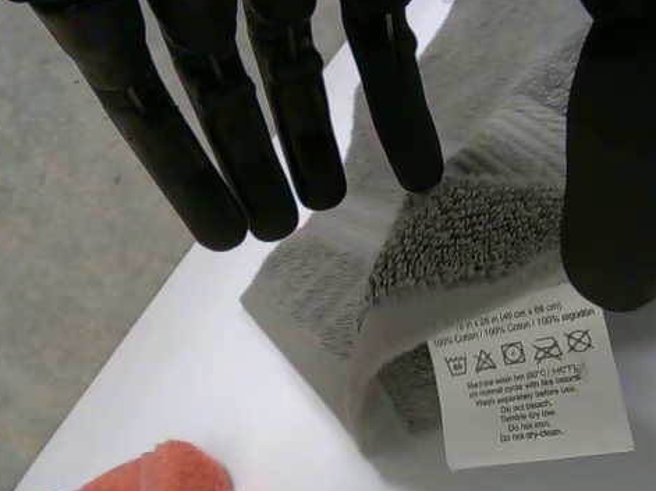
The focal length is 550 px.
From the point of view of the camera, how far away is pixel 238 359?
0.348 m

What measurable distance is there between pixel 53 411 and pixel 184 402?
0.278 m

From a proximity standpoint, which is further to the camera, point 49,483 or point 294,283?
point 49,483

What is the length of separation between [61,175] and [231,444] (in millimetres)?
372

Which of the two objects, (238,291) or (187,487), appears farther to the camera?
(238,291)

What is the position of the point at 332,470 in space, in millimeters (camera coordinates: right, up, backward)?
(2, -94, -223)

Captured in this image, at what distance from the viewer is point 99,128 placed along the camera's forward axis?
0.561 meters

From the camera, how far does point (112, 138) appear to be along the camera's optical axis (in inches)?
22.33

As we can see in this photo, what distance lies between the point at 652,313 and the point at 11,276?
0.554 m

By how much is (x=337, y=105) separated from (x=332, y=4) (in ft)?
0.537

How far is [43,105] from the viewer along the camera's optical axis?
0.538m

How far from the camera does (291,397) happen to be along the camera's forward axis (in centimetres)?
27.9

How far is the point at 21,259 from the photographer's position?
0.544m

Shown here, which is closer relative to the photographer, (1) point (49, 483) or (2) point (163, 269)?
(1) point (49, 483)

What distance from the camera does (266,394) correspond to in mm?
298

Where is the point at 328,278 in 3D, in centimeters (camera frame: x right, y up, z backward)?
(0.0, -1.9, -31.1)

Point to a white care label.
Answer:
(531, 387)

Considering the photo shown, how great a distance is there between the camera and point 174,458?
0.268 metres
